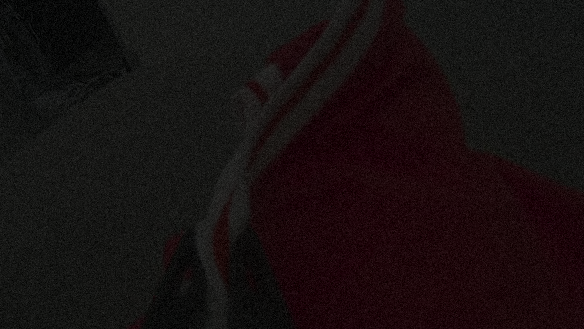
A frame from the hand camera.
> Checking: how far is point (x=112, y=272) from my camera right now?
261 mm.
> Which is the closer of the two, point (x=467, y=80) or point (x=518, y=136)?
Point (x=518, y=136).
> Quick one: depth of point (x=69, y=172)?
400 mm.
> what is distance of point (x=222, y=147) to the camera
348 mm.
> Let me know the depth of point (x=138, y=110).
478 mm.
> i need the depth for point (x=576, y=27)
608 mm.
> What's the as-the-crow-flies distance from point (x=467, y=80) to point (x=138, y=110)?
332 mm.
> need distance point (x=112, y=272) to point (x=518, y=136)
258 mm.
